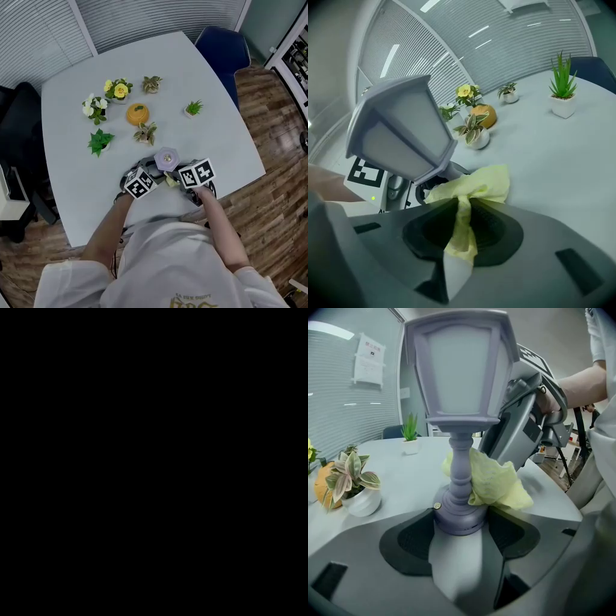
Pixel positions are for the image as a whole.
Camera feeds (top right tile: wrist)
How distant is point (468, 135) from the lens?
0.190 m

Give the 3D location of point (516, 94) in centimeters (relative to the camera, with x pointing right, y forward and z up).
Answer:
(20.5, 26.9, 22.3)

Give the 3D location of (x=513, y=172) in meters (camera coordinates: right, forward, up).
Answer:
(0.087, 0.142, -0.033)

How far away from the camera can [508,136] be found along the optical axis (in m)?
0.205

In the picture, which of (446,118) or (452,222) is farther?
(446,118)

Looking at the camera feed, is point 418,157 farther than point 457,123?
No

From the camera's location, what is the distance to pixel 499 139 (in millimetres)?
217

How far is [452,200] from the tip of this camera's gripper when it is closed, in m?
0.009

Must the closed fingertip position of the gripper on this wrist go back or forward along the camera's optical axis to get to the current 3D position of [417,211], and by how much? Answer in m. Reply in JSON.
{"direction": "back", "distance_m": 0.042}

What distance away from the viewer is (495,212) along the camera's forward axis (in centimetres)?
6.6

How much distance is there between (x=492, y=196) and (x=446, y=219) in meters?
0.064

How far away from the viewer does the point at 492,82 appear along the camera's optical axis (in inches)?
23.22

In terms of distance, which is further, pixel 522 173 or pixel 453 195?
pixel 522 173

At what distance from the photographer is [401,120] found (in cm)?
3.8

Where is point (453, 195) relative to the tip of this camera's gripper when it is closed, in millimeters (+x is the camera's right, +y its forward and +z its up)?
(-6, 2, -2)

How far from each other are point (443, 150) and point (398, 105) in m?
0.042

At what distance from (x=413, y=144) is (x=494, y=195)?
112 millimetres

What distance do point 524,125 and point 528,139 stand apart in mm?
54

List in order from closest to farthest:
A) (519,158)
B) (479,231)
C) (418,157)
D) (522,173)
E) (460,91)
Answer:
(418,157), (479,231), (522,173), (519,158), (460,91)

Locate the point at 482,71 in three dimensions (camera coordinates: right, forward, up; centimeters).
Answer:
(15.5, 55.0, 63.9)

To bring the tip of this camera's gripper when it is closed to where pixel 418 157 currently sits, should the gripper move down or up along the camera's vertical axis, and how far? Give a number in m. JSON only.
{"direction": "up", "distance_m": 0.050}

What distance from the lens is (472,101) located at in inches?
13.25

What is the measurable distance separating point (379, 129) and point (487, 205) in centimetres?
10.2

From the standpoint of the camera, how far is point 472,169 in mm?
202

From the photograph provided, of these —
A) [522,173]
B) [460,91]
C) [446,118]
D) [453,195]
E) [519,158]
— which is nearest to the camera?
[453,195]

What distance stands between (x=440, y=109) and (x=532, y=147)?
1.194ft

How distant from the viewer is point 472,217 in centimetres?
9.6
